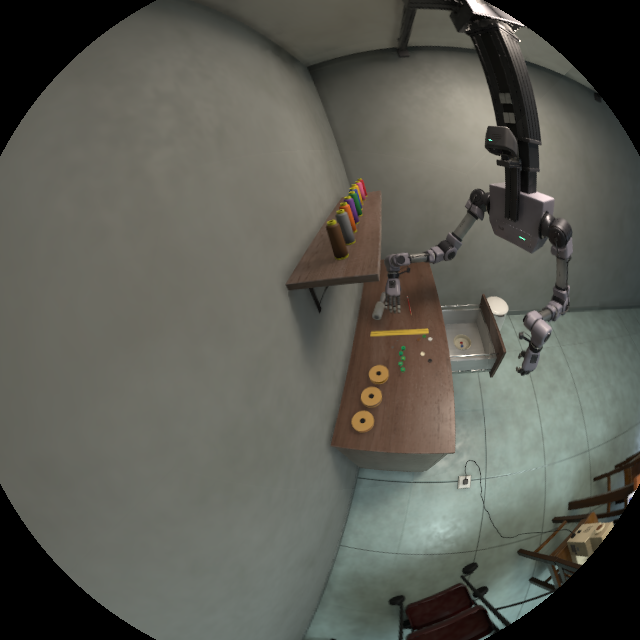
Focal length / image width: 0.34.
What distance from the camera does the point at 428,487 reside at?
3.454 ft

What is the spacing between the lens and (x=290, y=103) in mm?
574

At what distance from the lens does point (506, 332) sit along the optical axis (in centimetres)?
163.7

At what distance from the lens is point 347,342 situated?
108.8cm

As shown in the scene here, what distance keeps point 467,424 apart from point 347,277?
1602 millimetres

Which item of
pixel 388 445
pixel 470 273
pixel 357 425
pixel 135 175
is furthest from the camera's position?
pixel 470 273

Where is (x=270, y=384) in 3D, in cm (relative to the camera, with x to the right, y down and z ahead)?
(-11.5, 15.0, 47.9)

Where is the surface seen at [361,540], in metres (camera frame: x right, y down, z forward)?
(0.283, 1.503, 0.906)

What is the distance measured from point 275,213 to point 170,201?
315 millimetres

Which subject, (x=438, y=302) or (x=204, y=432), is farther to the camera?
(x=438, y=302)

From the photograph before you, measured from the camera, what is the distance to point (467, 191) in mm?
1150

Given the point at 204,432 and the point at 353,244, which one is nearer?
the point at 204,432

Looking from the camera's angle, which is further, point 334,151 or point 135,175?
point 334,151

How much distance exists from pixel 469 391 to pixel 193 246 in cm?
198.2

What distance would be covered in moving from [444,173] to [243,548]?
2098 mm

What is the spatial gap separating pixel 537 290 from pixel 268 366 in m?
2.59

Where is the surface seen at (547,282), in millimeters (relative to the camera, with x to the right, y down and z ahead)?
(2334, -385, 1311)

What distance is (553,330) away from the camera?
1359mm

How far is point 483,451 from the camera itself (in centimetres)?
105.9

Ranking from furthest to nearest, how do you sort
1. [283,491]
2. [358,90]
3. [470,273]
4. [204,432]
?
[470,273]
[358,90]
[283,491]
[204,432]

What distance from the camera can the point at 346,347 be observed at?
106.8 centimetres

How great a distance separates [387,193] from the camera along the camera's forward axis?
1.38 metres

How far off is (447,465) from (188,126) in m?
2.02
